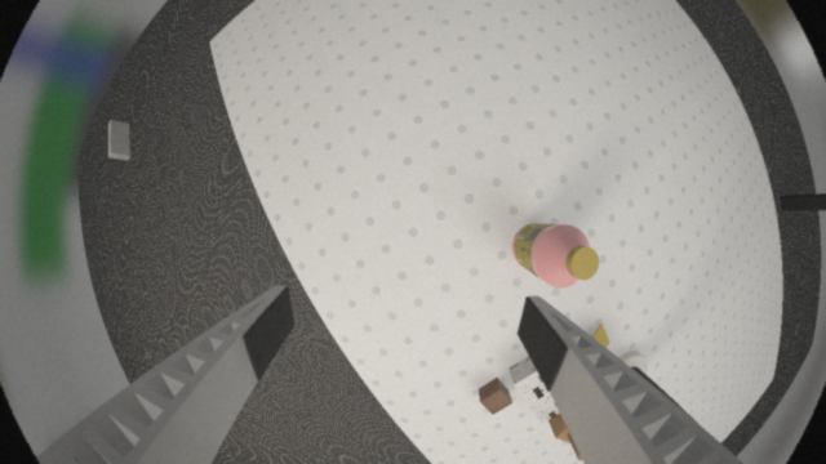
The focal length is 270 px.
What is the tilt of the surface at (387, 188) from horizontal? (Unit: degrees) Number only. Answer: 0
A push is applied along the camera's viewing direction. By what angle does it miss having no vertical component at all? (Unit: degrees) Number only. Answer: 82
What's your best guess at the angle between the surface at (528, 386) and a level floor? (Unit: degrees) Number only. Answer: 1
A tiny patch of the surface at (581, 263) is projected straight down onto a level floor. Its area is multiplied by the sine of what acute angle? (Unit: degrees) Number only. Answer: 90
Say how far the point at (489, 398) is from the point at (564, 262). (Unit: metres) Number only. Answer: 0.259
